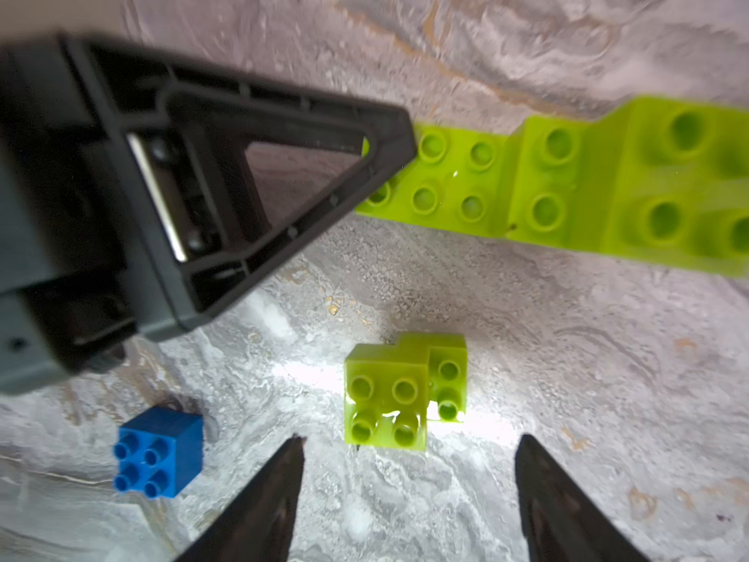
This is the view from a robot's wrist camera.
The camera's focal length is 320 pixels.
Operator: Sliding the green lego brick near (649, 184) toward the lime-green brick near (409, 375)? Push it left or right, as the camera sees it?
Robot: Left.
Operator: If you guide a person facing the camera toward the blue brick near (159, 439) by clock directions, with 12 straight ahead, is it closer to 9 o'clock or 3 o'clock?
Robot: 3 o'clock.
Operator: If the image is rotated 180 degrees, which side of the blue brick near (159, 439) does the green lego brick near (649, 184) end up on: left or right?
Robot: Left.
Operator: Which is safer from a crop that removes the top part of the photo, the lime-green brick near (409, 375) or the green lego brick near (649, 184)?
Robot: The lime-green brick.
